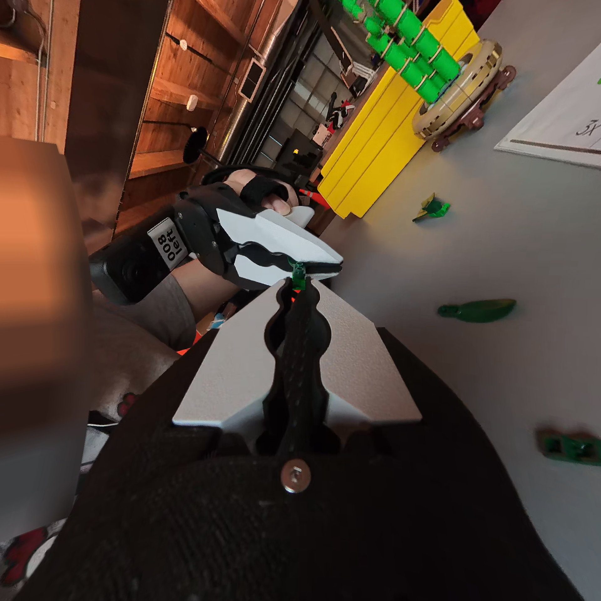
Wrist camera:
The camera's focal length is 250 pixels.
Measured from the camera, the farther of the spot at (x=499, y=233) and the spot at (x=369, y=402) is the spot at (x=499, y=233).
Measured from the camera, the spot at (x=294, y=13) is 484 centimetres away.
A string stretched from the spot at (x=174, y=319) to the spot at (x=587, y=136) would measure 48 centimetres.
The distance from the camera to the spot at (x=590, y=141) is 15 centimetres.
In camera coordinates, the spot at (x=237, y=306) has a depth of 85 centimetres.
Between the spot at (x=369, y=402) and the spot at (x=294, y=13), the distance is 731 centimetres.
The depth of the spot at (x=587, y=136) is 16 centimetres.
